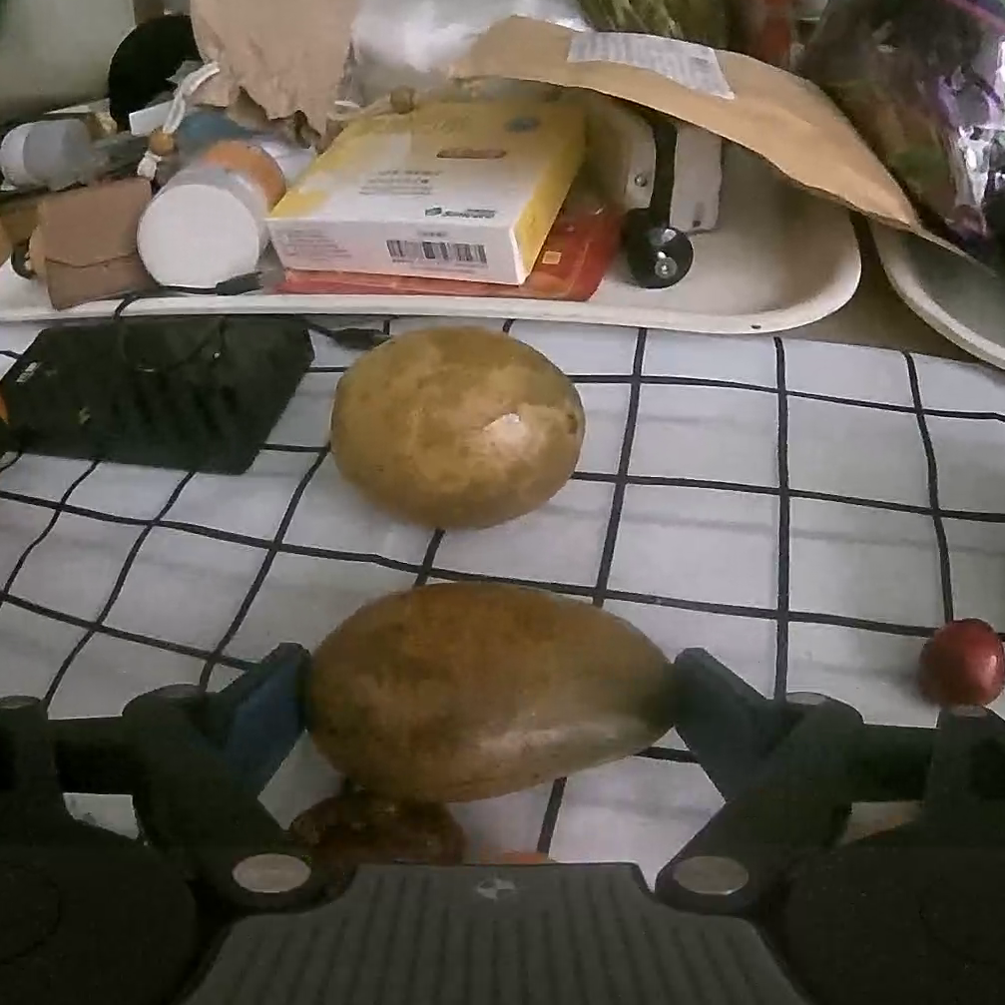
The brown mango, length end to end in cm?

6.3 cm

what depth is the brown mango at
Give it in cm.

11.6 cm

